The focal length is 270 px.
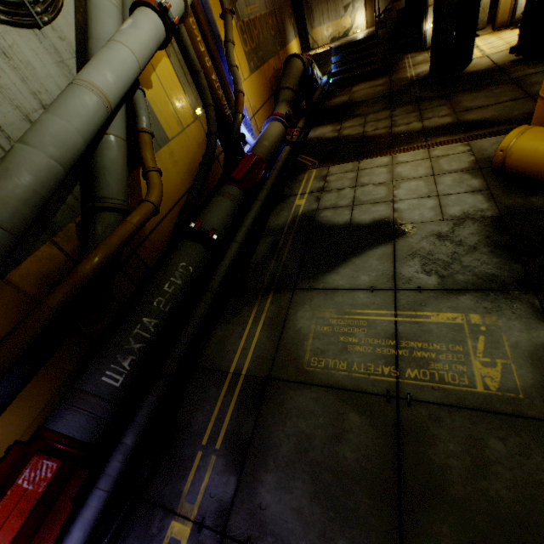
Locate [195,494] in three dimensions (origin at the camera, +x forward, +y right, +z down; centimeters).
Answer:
(283, -80, 232)

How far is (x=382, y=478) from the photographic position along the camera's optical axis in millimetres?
2461

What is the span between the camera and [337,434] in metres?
2.81

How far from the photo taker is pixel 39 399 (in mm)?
3746

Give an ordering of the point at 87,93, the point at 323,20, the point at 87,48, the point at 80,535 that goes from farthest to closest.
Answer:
the point at 323,20, the point at 87,48, the point at 87,93, the point at 80,535

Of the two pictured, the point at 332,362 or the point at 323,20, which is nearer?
the point at 332,362

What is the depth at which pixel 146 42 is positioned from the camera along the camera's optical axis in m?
4.02

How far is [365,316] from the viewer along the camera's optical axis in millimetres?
3672

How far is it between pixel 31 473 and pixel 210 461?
1752mm

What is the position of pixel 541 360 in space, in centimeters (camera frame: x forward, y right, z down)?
(271, 268, 88)

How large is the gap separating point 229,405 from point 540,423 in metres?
3.07

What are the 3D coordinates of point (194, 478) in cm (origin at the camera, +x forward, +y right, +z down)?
(294, -84, 224)

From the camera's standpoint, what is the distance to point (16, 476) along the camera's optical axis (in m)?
2.73

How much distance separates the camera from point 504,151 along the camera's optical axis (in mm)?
4301

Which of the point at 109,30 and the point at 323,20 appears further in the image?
the point at 323,20

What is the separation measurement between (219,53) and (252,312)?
836cm

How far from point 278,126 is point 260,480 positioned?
9.07 m

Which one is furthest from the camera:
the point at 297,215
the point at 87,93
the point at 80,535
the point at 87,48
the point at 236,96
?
the point at 236,96

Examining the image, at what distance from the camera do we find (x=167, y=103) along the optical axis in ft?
19.7

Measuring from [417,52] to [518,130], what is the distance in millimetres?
11607

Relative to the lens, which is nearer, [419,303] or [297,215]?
[419,303]

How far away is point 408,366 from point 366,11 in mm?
17737

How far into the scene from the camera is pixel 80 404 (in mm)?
3197
